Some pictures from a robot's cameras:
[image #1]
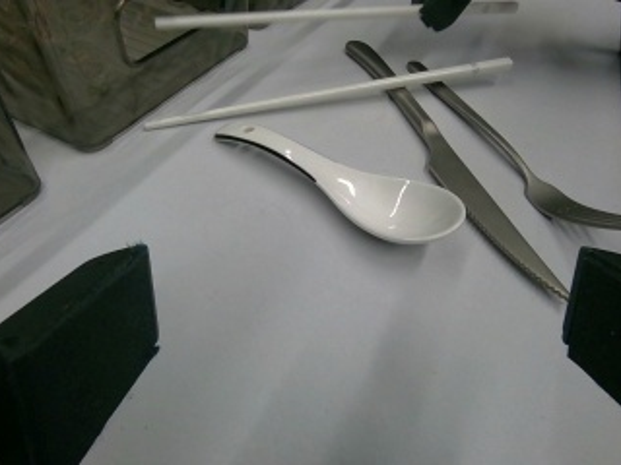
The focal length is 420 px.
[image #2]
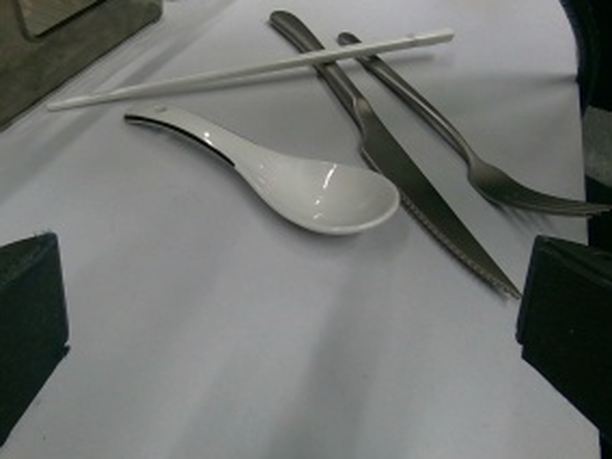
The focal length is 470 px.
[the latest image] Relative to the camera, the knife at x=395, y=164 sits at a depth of 0.230 metres.
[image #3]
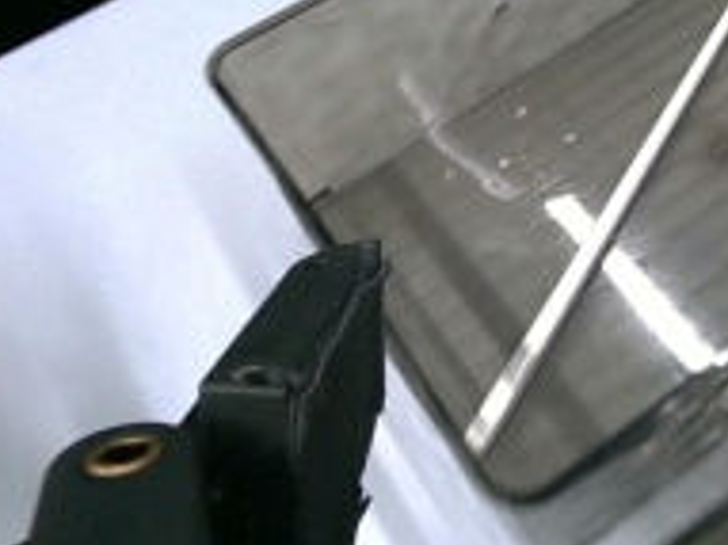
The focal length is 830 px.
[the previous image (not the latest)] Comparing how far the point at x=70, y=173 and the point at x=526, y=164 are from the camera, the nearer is the point at x=70, y=173.
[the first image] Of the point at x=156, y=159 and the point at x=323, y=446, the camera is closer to the point at x=323, y=446.
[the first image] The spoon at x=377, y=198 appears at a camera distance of 0.201 metres.
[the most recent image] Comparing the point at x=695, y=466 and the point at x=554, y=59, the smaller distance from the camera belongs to the point at x=695, y=466.
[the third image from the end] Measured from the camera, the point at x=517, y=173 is 0.235 metres away.
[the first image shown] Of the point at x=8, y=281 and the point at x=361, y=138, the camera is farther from the point at x=361, y=138.
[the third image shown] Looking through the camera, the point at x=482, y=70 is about 0.295 metres away.
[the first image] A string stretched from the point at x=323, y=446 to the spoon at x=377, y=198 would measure 0.111 metres.
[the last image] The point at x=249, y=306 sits 0.291 metres from the camera.
